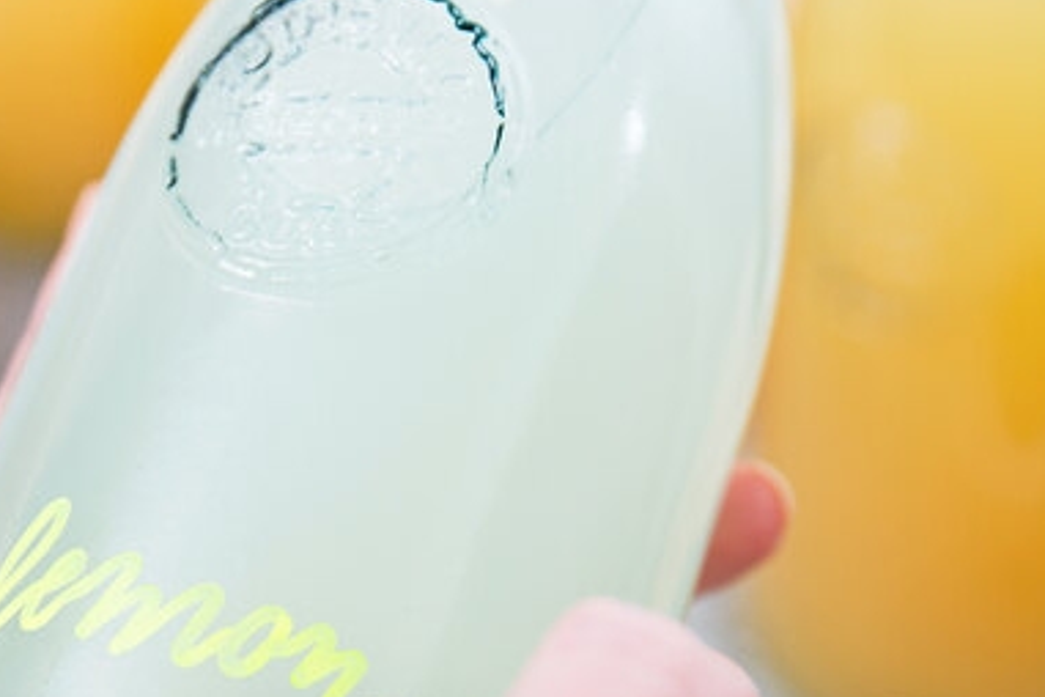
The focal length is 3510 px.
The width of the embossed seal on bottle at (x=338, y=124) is 0.049 metres.
